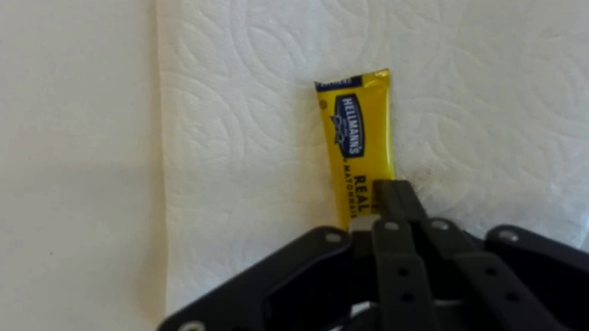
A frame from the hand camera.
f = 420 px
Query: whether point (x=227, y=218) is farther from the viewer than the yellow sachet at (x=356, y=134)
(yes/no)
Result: Yes.
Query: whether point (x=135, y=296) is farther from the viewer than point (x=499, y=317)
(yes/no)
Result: Yes.
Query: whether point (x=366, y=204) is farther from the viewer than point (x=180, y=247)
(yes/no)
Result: No.
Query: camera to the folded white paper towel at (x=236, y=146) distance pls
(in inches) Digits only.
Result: 7
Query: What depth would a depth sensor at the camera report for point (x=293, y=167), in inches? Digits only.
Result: 7
